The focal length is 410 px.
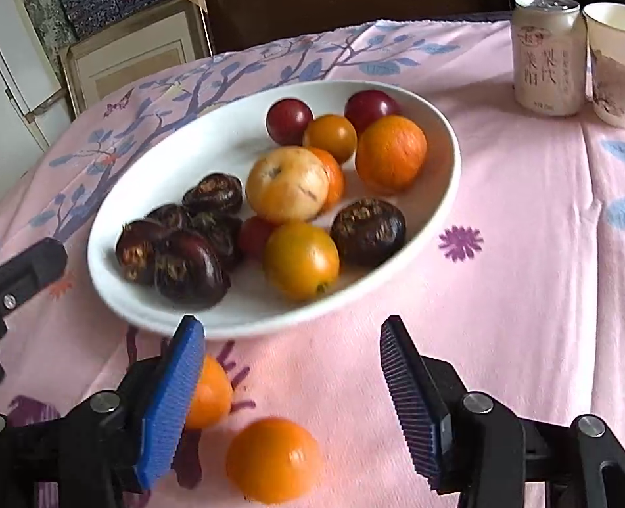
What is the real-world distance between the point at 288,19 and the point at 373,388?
44.46 inches

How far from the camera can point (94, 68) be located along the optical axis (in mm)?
1194

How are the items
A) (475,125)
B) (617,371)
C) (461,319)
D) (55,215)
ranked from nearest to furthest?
(617,371) < (461,319) < (475,125) < (55,215)

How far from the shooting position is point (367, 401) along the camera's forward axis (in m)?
0.174

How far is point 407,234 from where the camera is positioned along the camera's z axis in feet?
0.673

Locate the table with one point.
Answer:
(620, 300)

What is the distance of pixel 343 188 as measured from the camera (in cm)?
24.3

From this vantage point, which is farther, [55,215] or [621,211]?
[55,215]

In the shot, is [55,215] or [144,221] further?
[55,215]

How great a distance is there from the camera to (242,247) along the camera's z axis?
22.9 centimetres

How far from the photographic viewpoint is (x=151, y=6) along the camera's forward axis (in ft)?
3.442

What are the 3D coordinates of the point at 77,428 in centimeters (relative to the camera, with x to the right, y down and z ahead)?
(-4.6, 3.6, 6.6)

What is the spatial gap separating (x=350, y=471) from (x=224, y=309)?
0.110 m

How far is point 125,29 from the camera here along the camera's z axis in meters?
1.097

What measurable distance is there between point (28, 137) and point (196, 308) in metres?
1.445

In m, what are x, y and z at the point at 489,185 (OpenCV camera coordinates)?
(0.115, -0.042, 0.242)

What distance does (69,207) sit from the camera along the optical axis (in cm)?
37.7
